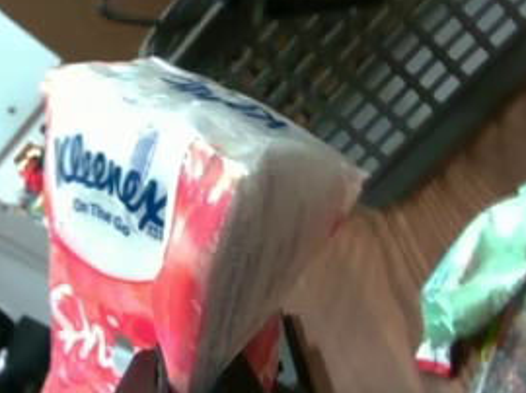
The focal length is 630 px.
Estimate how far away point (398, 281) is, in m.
0.570
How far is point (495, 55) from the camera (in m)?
0.601
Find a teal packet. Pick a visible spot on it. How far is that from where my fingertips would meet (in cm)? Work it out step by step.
Where the fingertips would meet: pixel (193, 381), depth ~ 9.5 cm
Teal packet: pixel (484, 269), depth ~ 43.9 cm
Ahead = object depth - fingertip depth = 43.9 - 9.5 = 34.4 cm
Right of the fingertips ~ 20.2 cm
Down from the fingertips ~ 4.9 cm
Straight-line distance = sqrt(ahead**2 + right**2 + down**2) = sqrt(34.4**2 + 20.2**2 + 4.9**2) = 40.2 cm
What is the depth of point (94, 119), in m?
0.099
